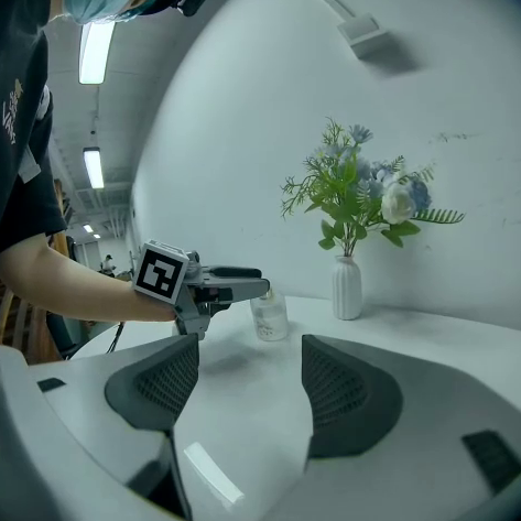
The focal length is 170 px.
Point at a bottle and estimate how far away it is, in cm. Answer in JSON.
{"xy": [269, 311], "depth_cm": 30.4}
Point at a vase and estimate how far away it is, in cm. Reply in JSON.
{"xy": [347, 299], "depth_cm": 28.4}
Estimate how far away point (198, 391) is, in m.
0.214
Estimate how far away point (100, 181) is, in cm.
222.0
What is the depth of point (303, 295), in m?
0.462
